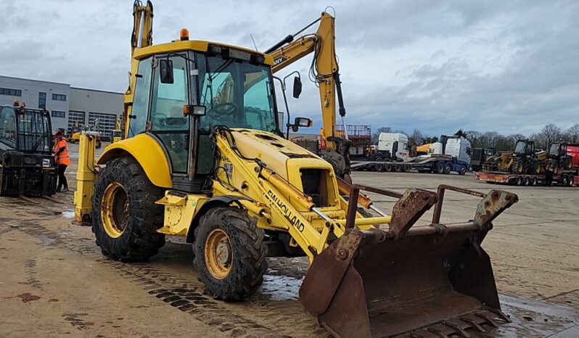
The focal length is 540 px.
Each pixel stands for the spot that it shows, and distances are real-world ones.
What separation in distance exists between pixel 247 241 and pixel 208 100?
7.23 feet

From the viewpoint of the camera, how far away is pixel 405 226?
4.43 metres

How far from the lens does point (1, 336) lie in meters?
4.25

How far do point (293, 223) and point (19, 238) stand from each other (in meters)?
5.18

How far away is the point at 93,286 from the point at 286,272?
7.92 ft

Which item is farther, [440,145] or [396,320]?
[440,145]

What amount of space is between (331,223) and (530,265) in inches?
194

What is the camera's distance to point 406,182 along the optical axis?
2761cm

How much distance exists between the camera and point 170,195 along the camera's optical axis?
20.7ft

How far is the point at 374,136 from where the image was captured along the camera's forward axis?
6347 centimetres

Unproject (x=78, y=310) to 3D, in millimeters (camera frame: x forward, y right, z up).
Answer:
(4980, -1949, -1305)

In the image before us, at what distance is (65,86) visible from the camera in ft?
243

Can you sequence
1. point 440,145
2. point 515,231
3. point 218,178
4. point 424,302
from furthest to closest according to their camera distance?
point 440,145 > point 515,231 > point 218,178 > point 424,302

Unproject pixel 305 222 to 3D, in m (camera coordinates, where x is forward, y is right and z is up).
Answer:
(5.03, 0.15, -0.50)

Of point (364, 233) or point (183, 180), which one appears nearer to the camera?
point (364, 233)

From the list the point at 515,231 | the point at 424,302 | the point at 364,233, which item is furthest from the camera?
the point at 515,231

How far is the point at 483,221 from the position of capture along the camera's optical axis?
534 centimetres

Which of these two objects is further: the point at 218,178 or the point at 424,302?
the point at 218,178

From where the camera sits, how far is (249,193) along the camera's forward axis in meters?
5.84

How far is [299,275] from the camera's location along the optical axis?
6910mm

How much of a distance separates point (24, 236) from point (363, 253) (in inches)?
240

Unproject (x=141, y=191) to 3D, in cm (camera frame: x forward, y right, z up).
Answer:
(646, -177, -27)

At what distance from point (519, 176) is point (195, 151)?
94.9ft
